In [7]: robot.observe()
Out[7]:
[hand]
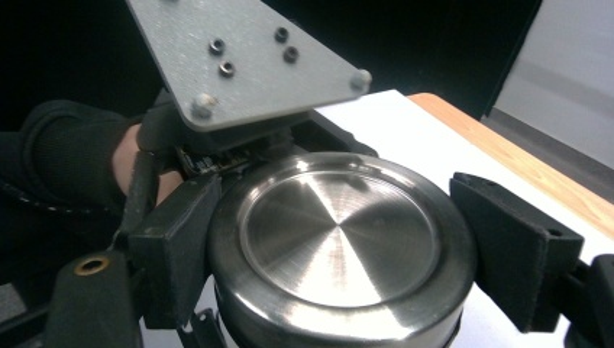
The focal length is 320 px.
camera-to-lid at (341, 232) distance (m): 0.080
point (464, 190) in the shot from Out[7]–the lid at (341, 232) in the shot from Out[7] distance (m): 0.037
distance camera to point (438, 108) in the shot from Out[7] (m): 0.607
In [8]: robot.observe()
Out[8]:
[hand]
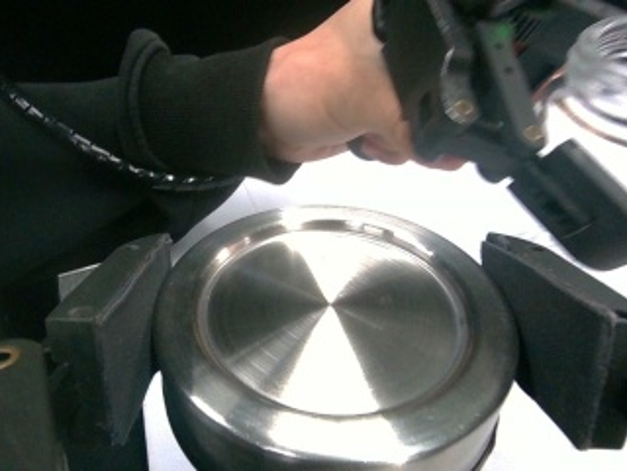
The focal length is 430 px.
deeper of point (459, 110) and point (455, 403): point (459, 110)
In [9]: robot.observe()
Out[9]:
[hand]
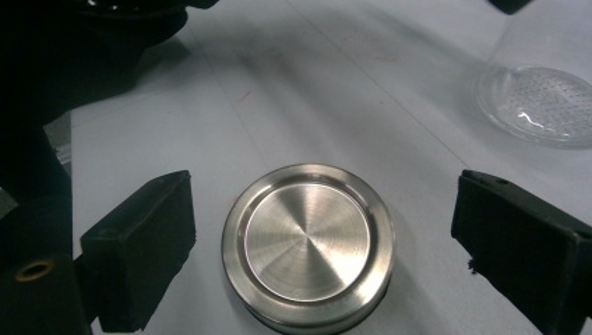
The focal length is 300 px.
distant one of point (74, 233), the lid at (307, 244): point (74, 233)
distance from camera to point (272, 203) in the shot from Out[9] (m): 0.136
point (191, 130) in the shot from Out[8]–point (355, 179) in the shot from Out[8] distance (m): 0.206
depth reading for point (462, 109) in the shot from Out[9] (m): 0.183
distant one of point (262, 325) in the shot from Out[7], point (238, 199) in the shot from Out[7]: point (238, 199) in the shot from Out[7]
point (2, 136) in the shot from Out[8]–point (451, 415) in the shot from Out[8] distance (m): 0.257
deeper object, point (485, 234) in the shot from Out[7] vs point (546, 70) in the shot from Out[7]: point (546, 70) in the shot from Out[7]
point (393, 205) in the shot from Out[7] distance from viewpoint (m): 0.087
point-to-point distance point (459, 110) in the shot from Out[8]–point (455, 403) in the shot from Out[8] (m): 0.082
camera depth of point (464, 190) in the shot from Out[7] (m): 0.086
